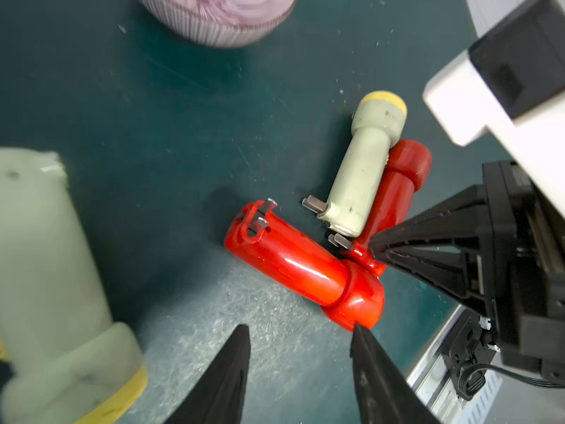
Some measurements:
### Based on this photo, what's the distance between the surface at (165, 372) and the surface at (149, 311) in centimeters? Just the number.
3.6

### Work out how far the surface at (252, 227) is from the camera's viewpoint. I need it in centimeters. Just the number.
14.9

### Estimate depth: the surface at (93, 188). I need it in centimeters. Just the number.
14.5

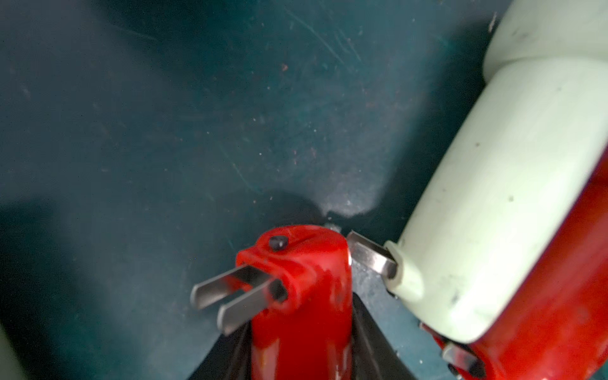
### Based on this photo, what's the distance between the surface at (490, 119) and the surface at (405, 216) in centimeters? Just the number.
4.6

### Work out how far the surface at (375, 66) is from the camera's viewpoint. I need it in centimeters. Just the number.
8.9

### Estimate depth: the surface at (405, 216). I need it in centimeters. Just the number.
9.7

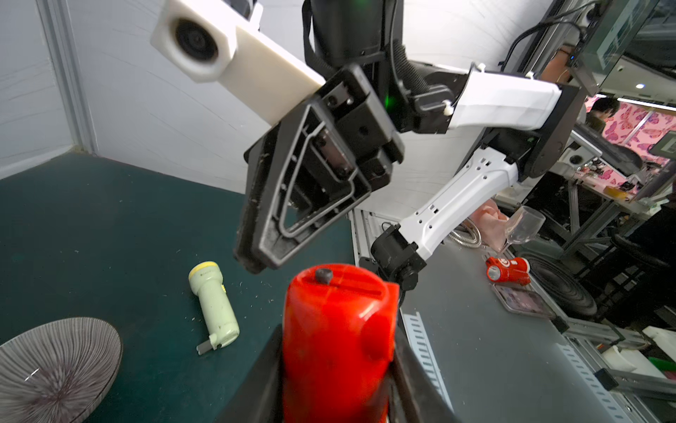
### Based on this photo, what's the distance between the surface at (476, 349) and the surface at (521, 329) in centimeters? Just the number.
16.7

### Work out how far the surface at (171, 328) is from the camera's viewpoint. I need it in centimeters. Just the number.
33.5

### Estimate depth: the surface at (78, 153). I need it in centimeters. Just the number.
57.5

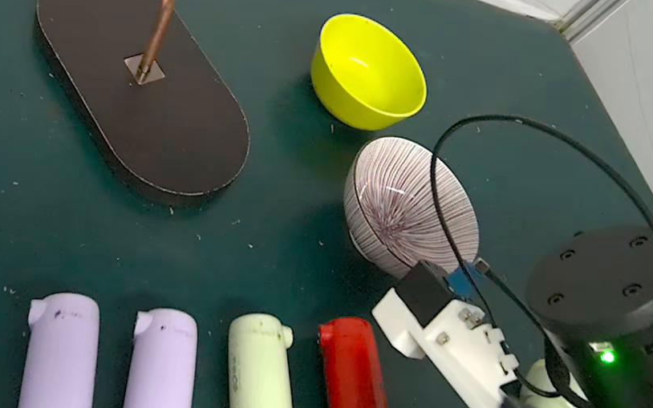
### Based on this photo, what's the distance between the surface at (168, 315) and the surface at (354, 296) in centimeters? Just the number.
16.3

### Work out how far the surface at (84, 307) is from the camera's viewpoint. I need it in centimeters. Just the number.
28.6

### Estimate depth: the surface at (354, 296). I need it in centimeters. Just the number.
43.1

